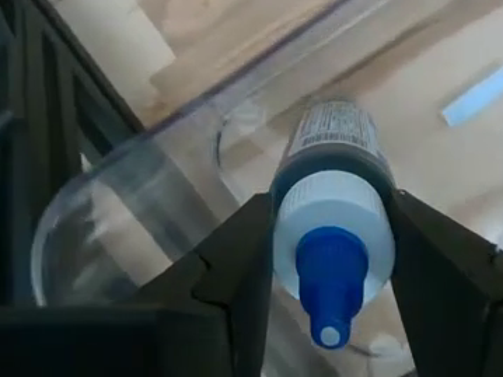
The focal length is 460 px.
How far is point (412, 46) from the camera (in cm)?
18.8
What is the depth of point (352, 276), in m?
0.083
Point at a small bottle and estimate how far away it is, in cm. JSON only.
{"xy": [334, 182], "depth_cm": 9.7}
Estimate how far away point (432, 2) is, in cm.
18.3
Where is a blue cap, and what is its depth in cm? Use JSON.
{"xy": [331, 252], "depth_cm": 8.5}
